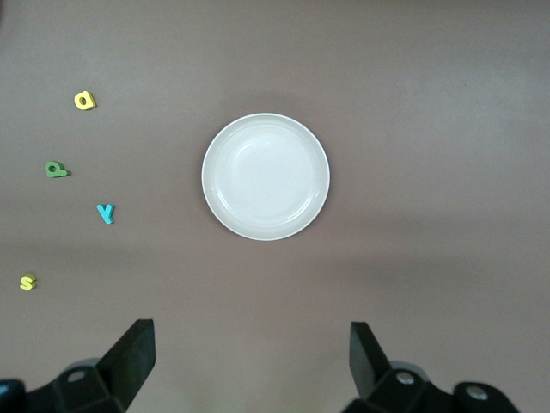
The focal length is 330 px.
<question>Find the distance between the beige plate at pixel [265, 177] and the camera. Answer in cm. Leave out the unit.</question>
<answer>53.4</answer>
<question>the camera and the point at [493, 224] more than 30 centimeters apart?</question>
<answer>Yep</answer>
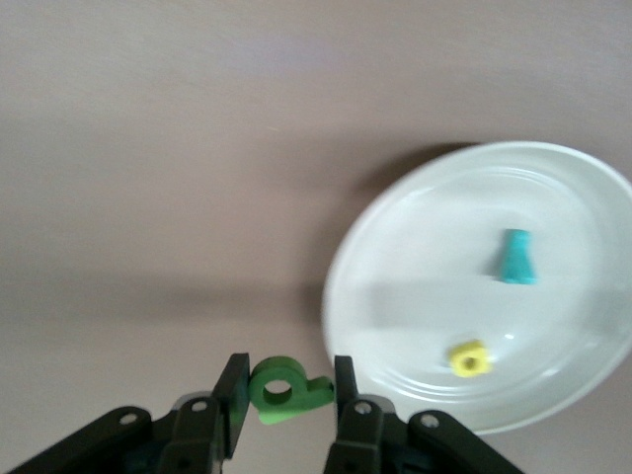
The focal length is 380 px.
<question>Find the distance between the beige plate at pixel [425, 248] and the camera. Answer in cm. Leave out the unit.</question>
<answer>23.2</answer>
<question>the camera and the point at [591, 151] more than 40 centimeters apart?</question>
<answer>Nope</answer>
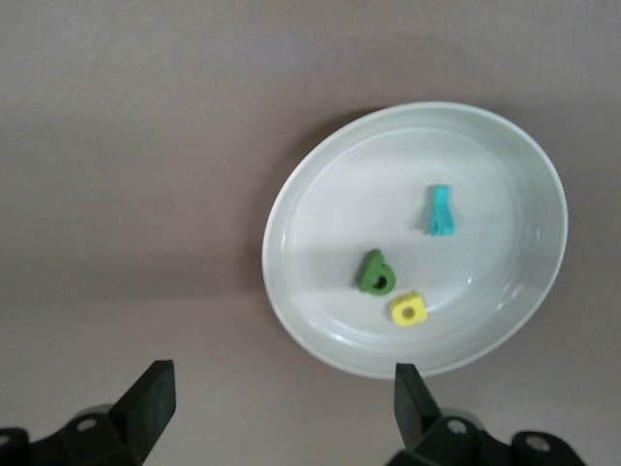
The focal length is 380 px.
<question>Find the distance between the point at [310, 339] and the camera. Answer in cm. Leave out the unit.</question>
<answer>27.3</answer>
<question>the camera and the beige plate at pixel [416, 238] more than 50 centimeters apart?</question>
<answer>Nope</answer>
